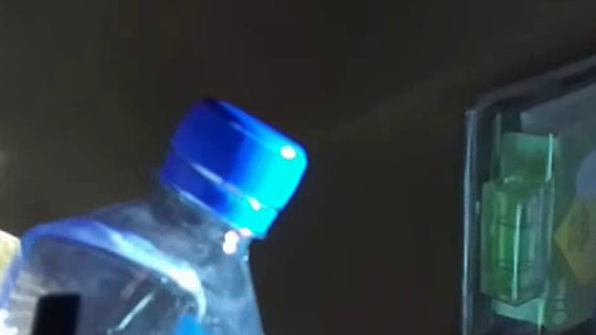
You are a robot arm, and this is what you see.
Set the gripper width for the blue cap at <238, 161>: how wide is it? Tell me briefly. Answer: The blue cap at <238, 161> is approximately 3.1 cm in width.
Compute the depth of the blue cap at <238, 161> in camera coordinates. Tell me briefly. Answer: The estimated depth of the blue cap at <238, 161> from the camera is 21.3 cm.
